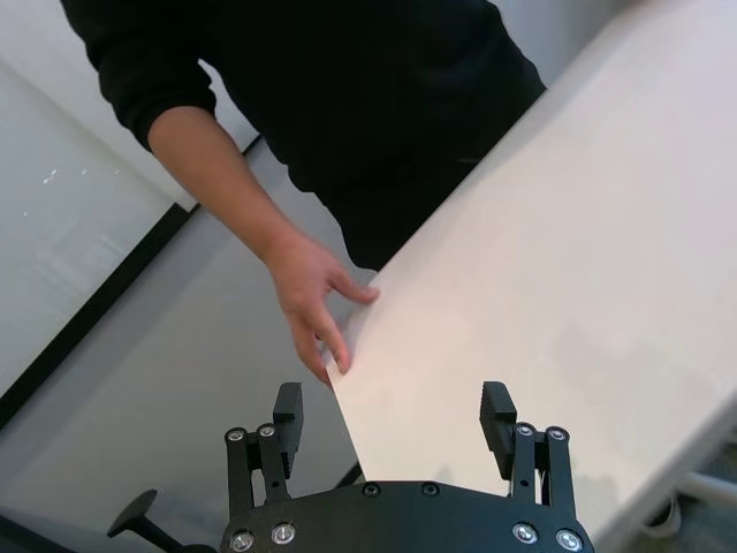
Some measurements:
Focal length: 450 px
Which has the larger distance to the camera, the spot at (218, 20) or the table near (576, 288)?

spot at (218, 20)

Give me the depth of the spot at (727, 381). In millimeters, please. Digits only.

193

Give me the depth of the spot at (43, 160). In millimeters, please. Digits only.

1144

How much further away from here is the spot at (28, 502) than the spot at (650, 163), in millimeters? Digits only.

995

